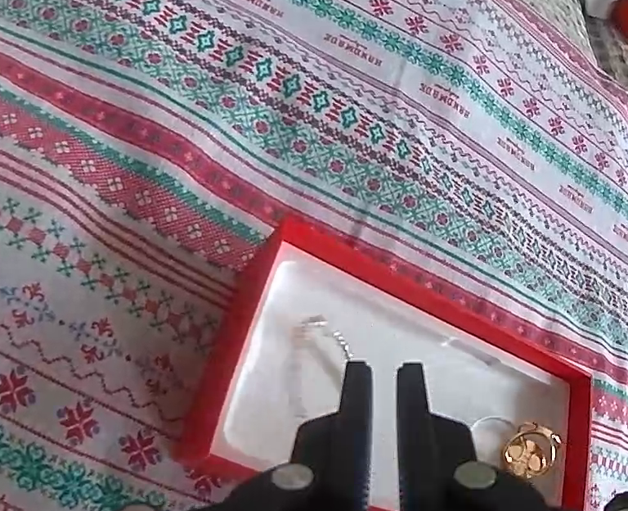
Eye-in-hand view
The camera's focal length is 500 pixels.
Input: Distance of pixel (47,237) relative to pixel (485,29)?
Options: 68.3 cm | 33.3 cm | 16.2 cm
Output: 33.3 cm
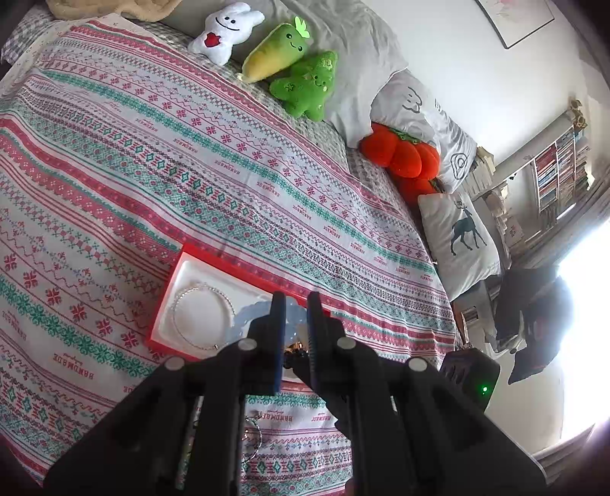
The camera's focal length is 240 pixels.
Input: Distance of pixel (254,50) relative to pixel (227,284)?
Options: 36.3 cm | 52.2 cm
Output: 52.2 cm
